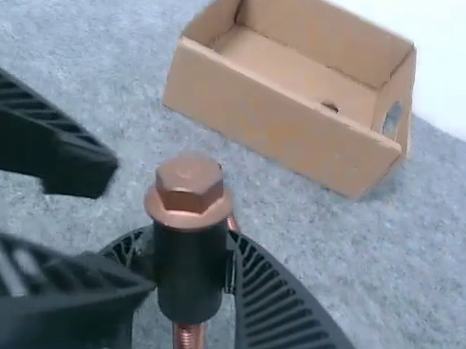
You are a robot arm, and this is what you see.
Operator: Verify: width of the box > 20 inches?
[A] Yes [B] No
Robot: [B]
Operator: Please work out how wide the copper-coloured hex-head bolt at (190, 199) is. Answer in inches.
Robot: 0.8 inches
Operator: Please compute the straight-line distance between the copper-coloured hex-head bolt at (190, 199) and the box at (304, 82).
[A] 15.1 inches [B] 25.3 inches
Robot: [A]
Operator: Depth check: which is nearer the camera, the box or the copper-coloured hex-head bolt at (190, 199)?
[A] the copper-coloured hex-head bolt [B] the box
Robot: [A]
